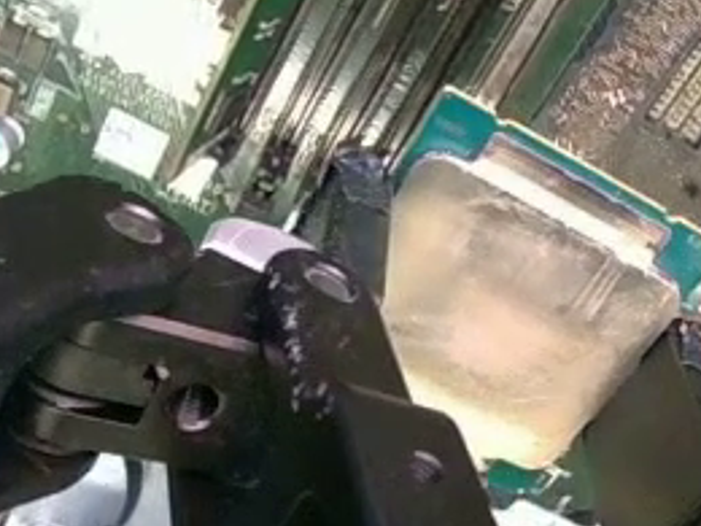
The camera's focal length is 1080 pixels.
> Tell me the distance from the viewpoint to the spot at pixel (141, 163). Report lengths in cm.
23.3
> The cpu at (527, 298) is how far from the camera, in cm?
14.4
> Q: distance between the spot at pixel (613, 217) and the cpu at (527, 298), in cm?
1.6
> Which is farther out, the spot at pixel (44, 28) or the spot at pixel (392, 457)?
spot at pixel (44, 28)
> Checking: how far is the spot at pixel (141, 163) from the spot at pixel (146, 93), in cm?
1.6
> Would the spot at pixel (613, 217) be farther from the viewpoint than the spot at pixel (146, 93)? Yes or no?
No
